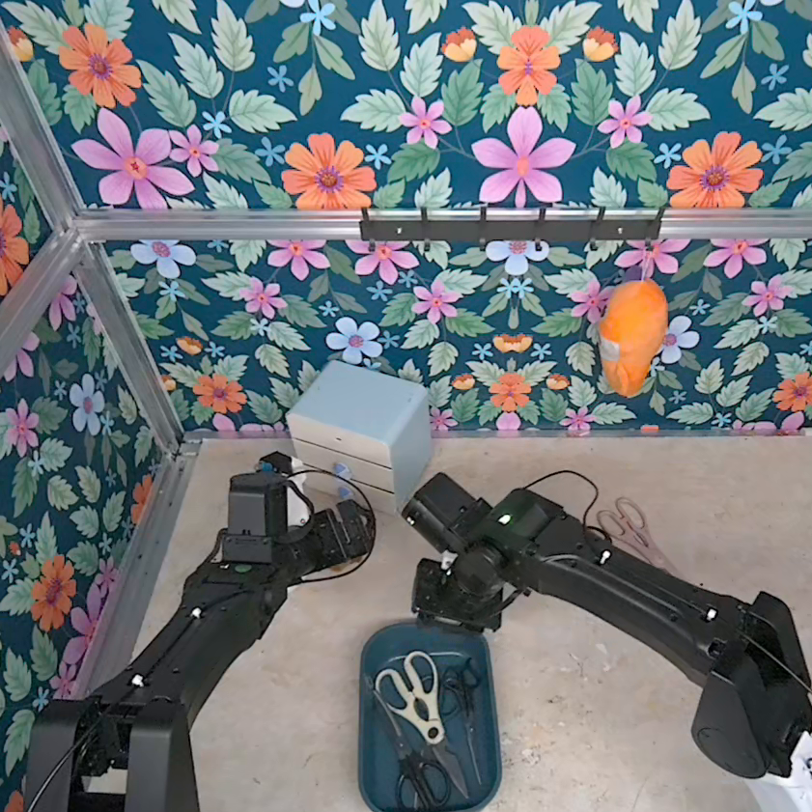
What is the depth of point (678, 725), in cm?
90.7
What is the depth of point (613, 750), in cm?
88.9
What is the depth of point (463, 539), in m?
0.68
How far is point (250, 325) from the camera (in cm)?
109.9
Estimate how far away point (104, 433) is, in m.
1.08
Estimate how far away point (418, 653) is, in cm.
93.9
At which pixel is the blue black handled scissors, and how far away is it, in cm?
(413, 785), 84.6 cm
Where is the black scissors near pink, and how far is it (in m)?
(465, 677), 0.934 m
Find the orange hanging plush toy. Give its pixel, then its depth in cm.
(633, 337), 98.8 cm
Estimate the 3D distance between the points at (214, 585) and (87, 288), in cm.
61.7
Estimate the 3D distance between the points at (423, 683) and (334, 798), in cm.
17.3
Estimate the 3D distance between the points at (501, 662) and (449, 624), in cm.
21.8
